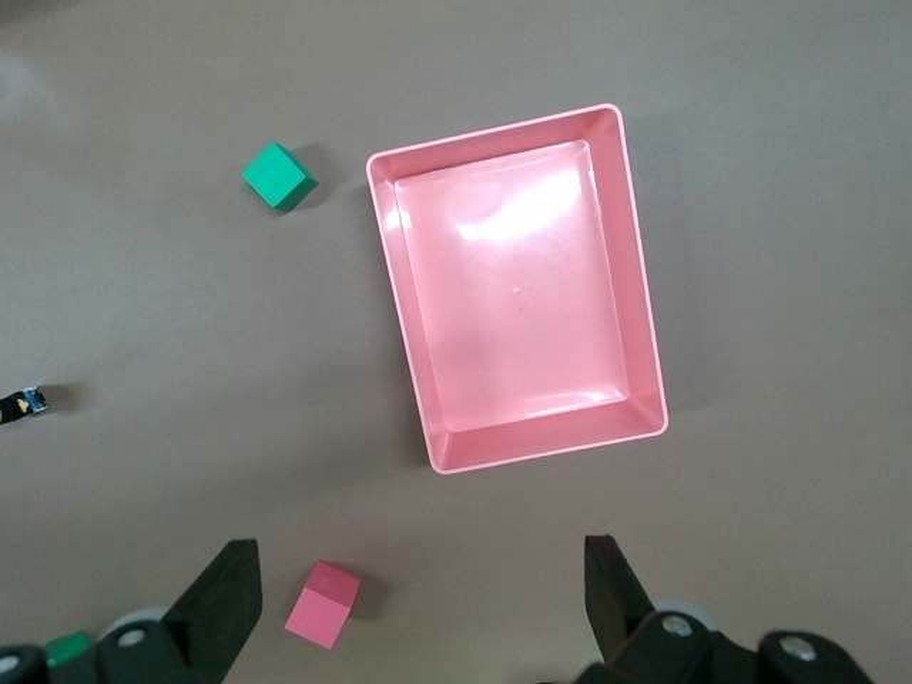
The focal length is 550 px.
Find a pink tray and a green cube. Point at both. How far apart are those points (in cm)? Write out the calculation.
Pink tray: pixel (510, 234), depth ~ 61.5 cm
Green cube: pixel (282, 181), depth ~ 56.6 cm
Offset in the image plane ~ 24.3 cm
Depth offset = 61.5 - 56.6 = 4.9 cm
Total distance = sqrt(offset in the image plane**2 + depth offset**2) = sqrt(24.3**2 + 4.9**2) = 24.8 cm
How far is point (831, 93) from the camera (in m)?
0.580
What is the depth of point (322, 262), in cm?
62.8
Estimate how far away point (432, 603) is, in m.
0.696
